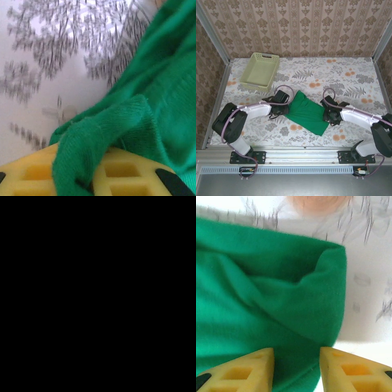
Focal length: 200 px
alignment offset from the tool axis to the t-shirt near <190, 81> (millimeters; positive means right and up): [+47, +33]
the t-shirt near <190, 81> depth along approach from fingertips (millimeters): 6
